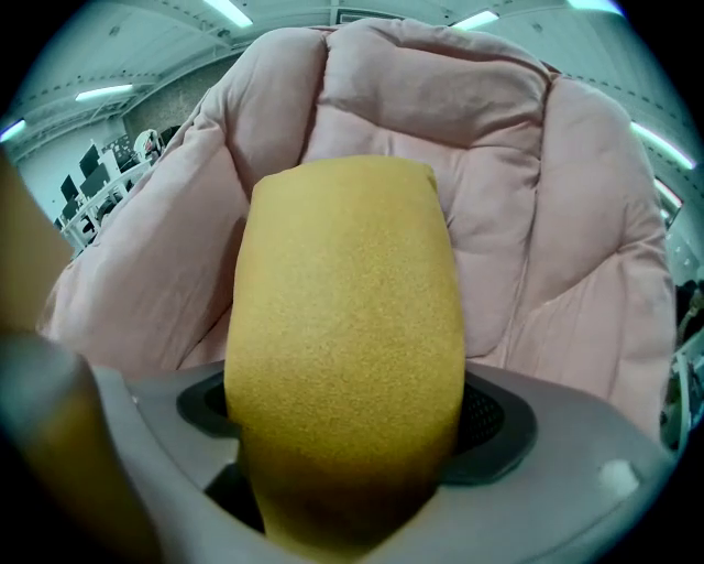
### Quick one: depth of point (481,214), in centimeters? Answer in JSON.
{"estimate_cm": 16}

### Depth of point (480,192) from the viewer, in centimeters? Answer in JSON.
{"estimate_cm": 16}

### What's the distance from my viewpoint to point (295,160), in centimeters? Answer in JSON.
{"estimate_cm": 20}

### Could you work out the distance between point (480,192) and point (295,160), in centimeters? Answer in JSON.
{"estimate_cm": 25}

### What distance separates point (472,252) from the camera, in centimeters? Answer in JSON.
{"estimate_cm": 17}

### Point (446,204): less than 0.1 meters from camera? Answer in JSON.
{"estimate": false}

